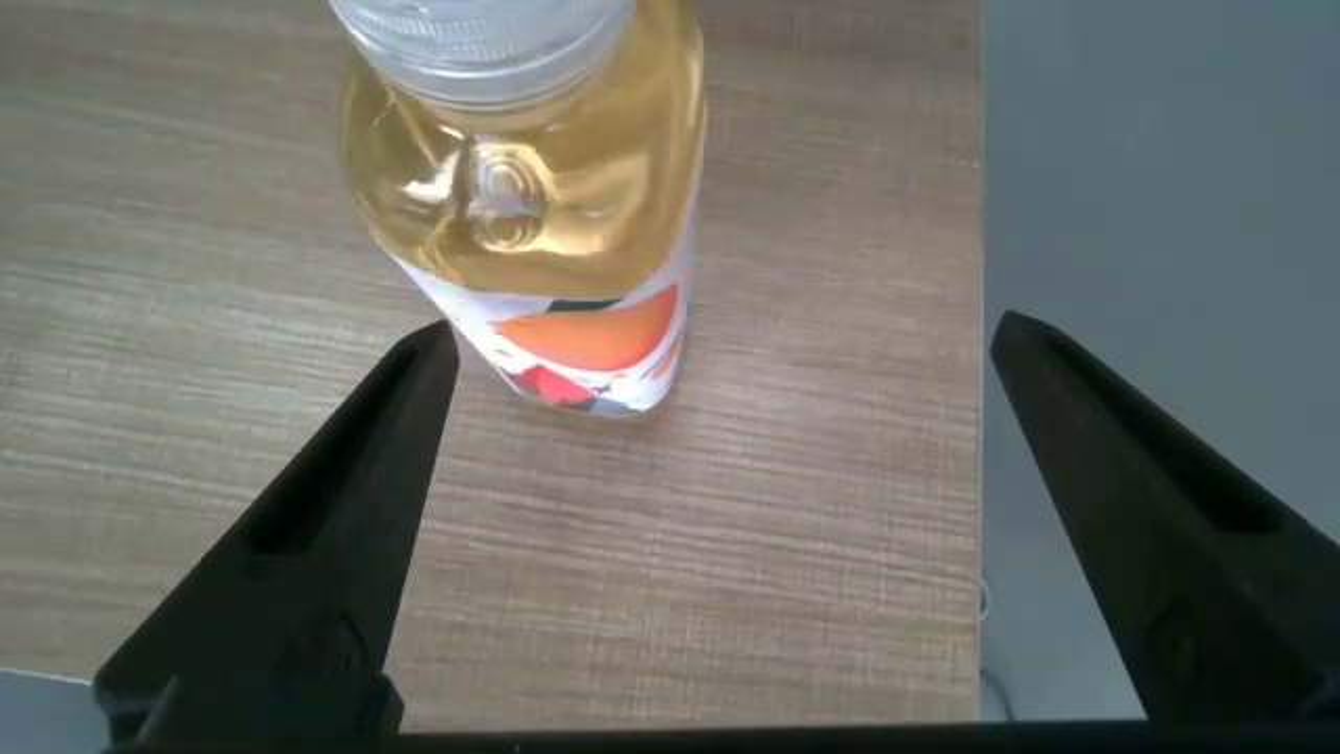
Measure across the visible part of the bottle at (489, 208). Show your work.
Real size ≈ 5.8 cm
Opposite edges: (359, 208), (691, 208)
Size in pixels = 691 - 359 = 332 px
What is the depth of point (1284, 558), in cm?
7.1
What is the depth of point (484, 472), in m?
0.237
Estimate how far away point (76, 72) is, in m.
0.285
